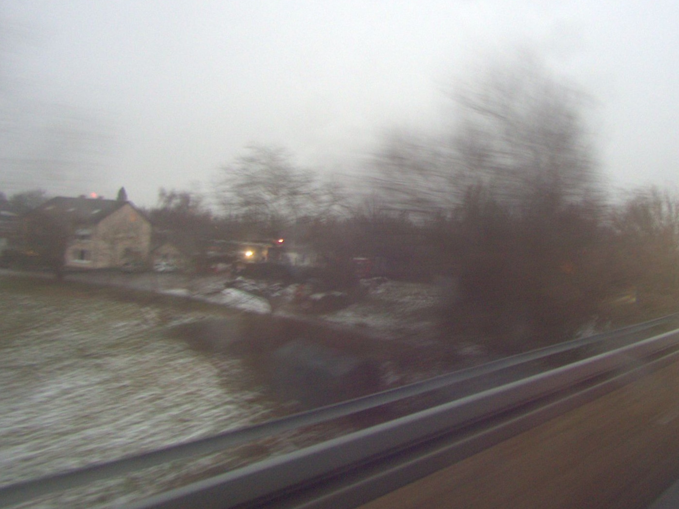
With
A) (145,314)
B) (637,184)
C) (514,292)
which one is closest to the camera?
(514,292)

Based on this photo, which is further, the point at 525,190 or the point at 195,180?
the point at 195,180

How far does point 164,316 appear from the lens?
4005cm

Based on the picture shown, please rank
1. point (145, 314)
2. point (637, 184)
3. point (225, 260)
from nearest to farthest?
point (637, 184)
point (225, 260)
point (145, 314)

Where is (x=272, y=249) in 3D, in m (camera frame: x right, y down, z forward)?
(-4.87, -0.36, 36.13)

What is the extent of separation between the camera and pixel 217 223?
124ft

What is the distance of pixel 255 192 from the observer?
1321 inches

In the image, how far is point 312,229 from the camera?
29.9 ft

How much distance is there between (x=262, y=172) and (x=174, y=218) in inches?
270

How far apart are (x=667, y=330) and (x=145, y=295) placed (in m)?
48.0

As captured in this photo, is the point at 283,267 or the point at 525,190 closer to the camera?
the point at 525,190

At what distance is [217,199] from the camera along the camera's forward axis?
3793cm

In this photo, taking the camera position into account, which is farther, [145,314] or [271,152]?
[145,314]

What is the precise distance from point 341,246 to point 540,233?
11.1 feet

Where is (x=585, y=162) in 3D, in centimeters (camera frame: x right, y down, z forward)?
(481, -174, 908)

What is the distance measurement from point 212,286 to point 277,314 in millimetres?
28320

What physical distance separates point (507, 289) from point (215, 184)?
32318mm

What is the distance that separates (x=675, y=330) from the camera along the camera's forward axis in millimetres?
15113

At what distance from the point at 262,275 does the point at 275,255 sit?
178 centimetres

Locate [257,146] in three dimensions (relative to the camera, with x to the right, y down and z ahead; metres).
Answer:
(-5.77, -7.48, 35.15)

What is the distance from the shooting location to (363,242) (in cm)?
888

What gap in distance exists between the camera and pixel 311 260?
47.5 ft

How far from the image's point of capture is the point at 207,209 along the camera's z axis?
38218 millimetres
